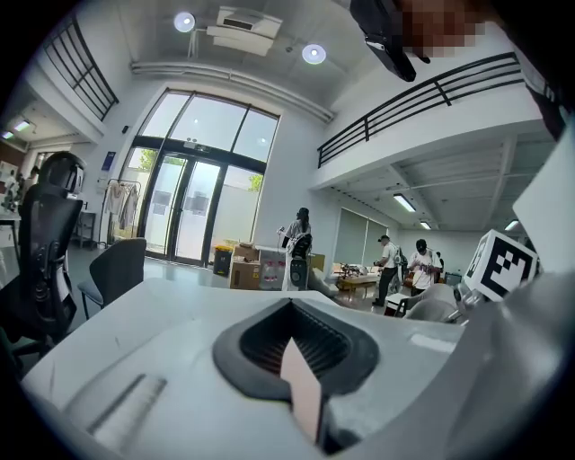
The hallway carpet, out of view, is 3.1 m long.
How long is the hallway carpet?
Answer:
The hallway carpet is 3.1 m long.
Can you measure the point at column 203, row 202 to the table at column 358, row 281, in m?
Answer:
Roughly 4.39 meters.
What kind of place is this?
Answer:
A large indoor workspace
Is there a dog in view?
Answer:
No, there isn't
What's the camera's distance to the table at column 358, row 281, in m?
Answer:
Roughly 3.48 meters.
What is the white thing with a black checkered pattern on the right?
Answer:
It is a cube with a black-and-white marker on it.
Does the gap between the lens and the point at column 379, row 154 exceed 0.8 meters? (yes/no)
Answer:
Yes.
